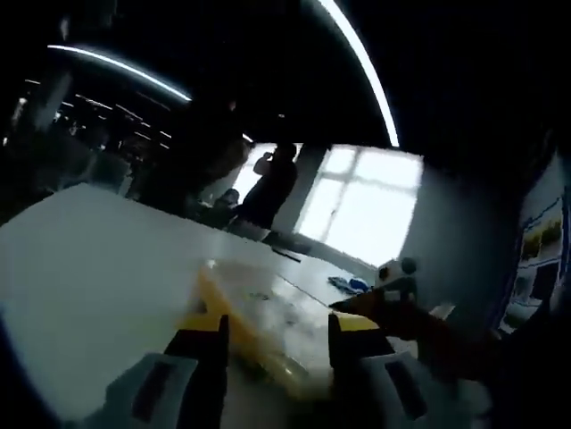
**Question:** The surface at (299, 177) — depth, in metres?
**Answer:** about 3.757 m

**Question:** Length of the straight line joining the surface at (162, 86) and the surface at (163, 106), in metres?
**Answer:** about 0.494 m

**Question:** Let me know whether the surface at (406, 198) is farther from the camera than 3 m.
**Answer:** no

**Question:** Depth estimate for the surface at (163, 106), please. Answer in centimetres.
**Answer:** about 283.6 cm

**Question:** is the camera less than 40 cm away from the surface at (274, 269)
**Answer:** no

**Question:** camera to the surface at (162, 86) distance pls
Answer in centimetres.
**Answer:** about 252.8 cm

